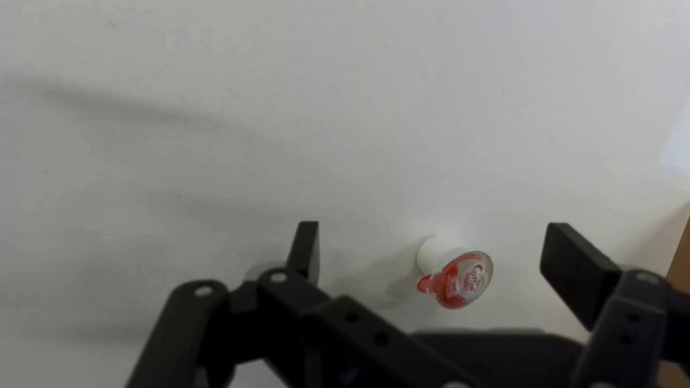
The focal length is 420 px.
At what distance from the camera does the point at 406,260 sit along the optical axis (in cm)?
23.2

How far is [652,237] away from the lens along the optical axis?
30.8 cm

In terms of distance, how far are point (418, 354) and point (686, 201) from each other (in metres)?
0.334

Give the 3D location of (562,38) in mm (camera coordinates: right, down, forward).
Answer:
(115, -82, 220)

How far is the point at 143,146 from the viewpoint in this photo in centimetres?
16.7

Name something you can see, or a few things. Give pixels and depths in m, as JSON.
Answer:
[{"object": "pod", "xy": [461, 279], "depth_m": 0.212}, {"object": "white bench", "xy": [381, 92], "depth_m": 0.195}]

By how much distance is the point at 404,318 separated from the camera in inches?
9.70

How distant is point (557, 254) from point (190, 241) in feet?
0.492

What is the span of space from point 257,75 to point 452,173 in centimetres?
11.3

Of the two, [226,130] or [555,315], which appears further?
[555,315]

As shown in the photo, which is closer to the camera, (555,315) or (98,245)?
(98,245)

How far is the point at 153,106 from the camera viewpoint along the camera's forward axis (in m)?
0.164

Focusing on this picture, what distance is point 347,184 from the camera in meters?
0.204

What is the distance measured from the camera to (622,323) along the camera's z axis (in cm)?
8.9

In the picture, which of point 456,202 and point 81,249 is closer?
point 81,249

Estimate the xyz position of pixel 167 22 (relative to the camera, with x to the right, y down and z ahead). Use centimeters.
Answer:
(-6.6, -6.4, 15.6)

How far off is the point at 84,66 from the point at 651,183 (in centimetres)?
33.7

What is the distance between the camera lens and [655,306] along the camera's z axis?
0.098m
